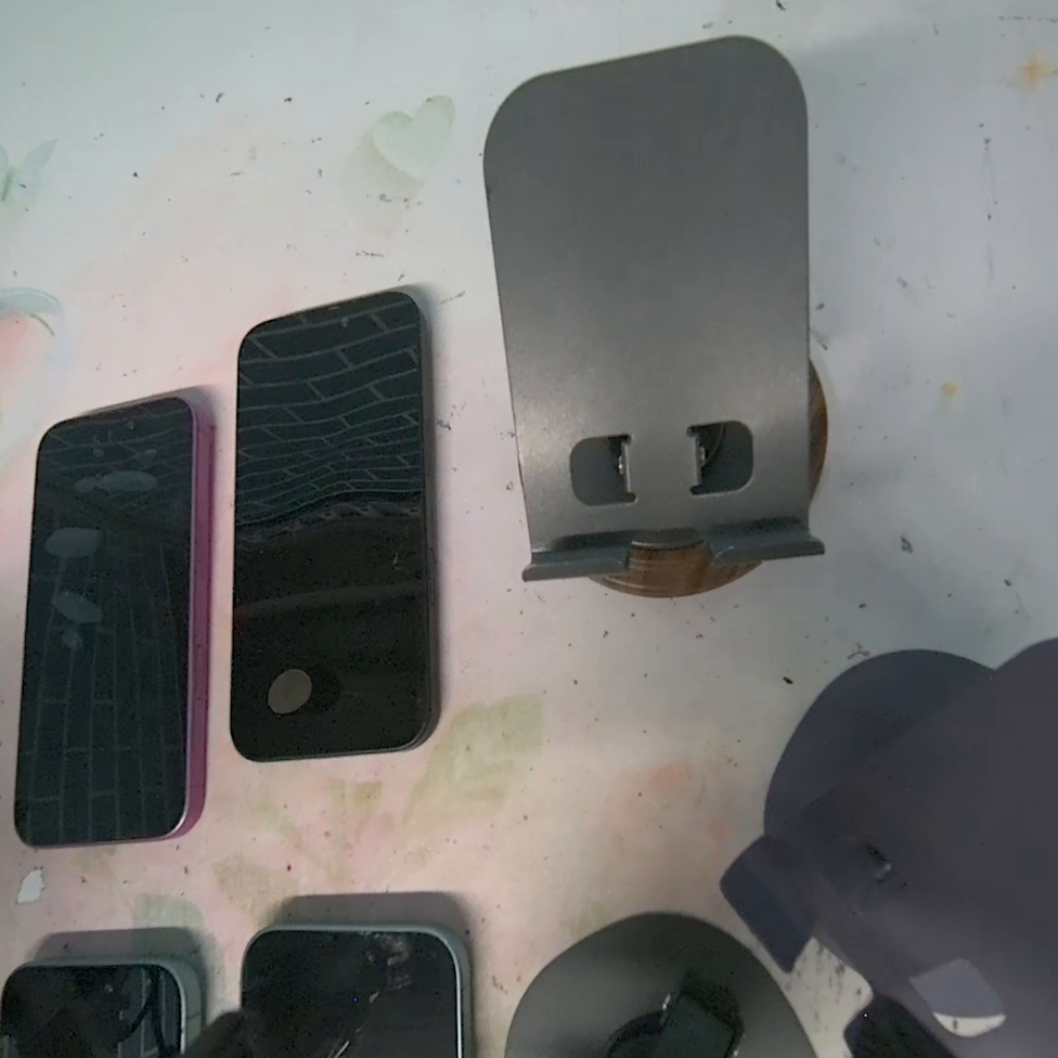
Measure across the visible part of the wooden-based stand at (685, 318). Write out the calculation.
True size ≈ 6.8 cm
Opposite edges: (504, 336), (808, 306)
Apparent size = √((808 - 504)² + (336 - 306)²) = 305 px
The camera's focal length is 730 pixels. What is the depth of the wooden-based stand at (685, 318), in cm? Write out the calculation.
Depth = focal length · true size / apparent size = 730 · 6.8 / 305 = 16.3 cm
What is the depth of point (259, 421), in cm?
26.2
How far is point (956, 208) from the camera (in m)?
0.226
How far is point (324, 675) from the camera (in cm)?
23.9
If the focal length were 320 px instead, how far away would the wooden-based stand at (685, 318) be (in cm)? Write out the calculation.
Depth = focal length · true size / apparent size = 320 · 6.8 / 305 = 7.1 cm
